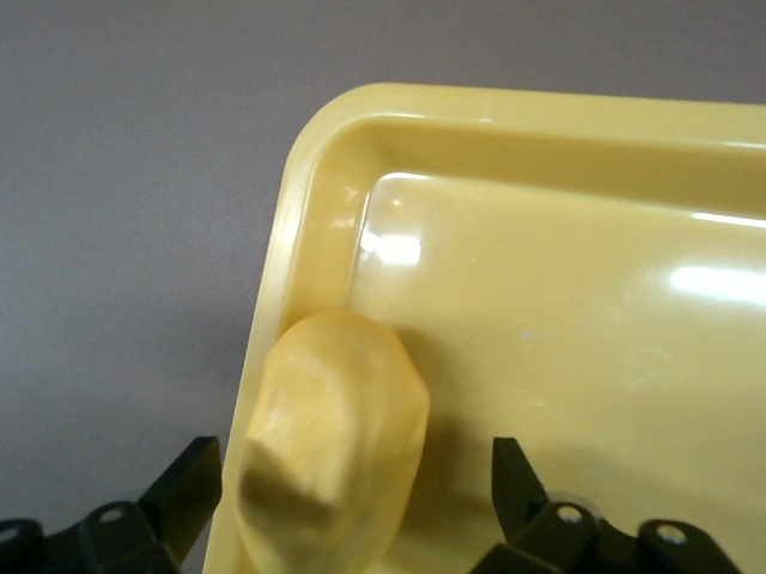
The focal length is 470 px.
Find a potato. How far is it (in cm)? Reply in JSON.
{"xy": [329, 449], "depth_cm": 14.9}
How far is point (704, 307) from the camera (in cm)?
16.2
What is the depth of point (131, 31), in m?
0.26
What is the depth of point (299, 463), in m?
0.15
